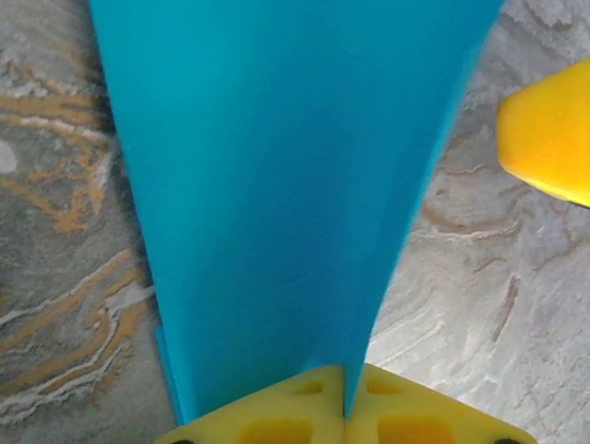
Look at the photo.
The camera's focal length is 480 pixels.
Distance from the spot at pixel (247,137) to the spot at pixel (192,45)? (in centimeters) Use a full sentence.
The distance of the spot at pixel (192,45) from the spot at pixel (247,137) is about 1.8 cm.
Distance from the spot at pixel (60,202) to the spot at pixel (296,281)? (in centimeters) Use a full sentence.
The distance of the spot at pixel (296,281) from the spot at pixel (60,202) is about 4.3 cm.
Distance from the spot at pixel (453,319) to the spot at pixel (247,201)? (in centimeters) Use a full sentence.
The distance of the spot at pixel (247,201) from the spot at pixel (453,319) is about 7.5 cm.
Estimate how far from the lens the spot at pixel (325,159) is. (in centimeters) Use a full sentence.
Along the camera's viewing axis, the spot at pixel (325,159) is 10.0 cm out.
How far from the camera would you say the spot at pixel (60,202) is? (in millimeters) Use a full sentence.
The range from the camera to the spot at pixel (60,202) is 77 mm.
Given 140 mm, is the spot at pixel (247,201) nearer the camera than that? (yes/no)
yes
